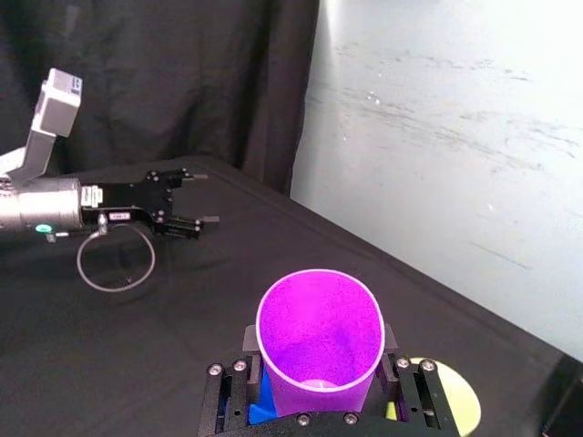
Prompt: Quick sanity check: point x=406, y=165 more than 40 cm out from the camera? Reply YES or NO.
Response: YES

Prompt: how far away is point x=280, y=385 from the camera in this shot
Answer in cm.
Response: The camera sees point x=280, y=385 at a depth of 15.3 cm.

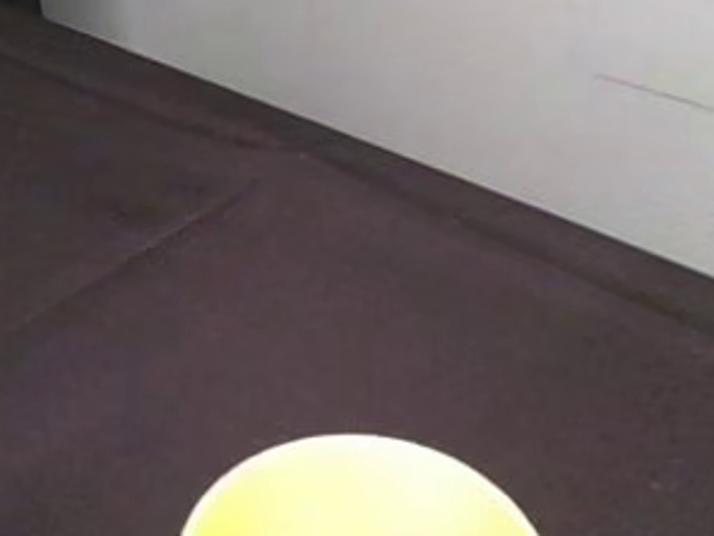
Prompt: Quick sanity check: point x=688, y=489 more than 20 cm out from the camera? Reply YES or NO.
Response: YES

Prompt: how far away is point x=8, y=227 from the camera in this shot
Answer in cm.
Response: The camera sees point x=8, y=227 at a depth of 37.8 cm.

